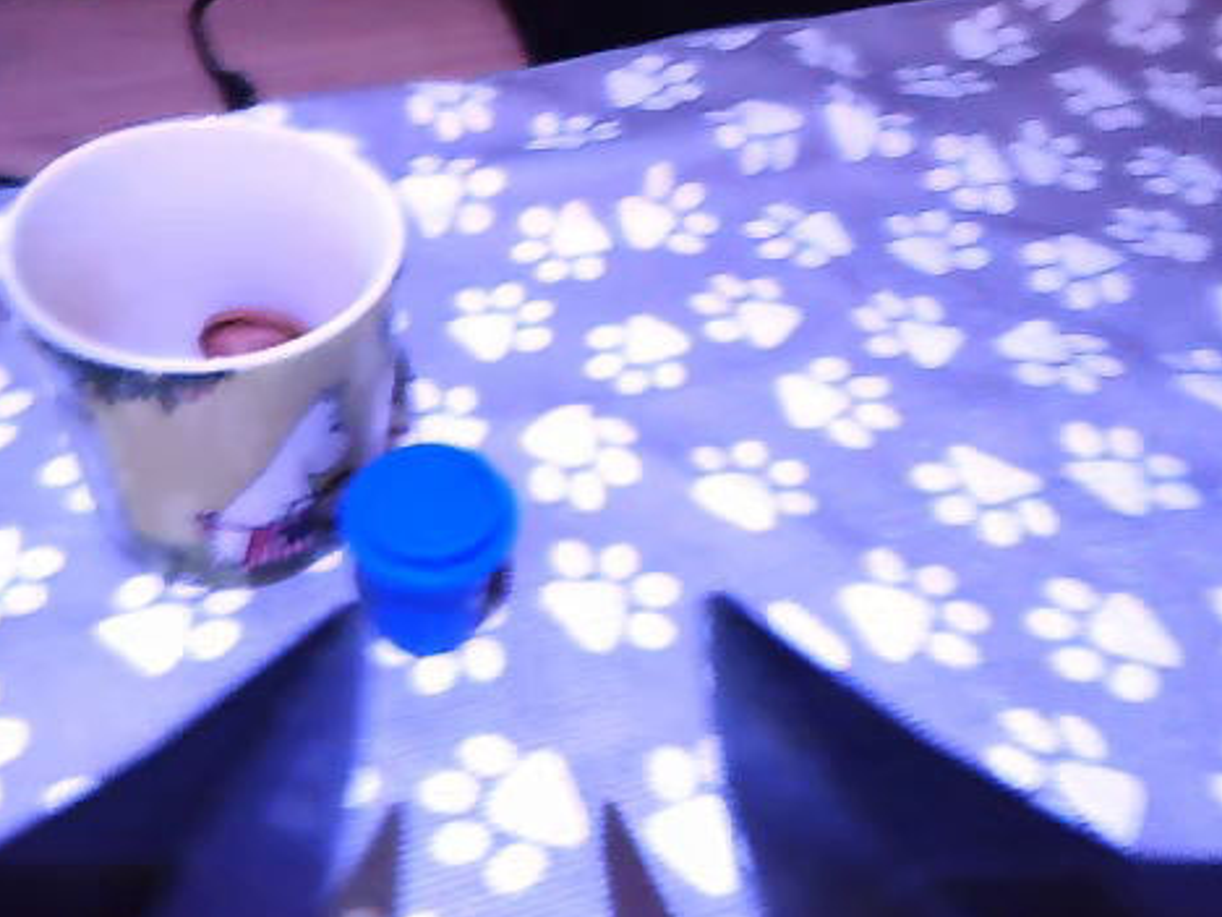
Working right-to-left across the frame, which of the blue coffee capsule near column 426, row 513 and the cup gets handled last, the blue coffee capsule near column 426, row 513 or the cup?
the cup
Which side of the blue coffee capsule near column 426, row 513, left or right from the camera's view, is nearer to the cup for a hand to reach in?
left
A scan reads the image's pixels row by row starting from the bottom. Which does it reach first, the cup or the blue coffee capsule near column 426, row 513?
the blue coffee capsule
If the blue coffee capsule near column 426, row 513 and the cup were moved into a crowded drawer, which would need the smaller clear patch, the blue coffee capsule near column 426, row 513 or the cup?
the blue coffee capsule
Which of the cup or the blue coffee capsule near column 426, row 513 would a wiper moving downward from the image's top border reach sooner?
the cup
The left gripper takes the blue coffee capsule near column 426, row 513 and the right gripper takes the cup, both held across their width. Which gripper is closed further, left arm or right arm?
left arm
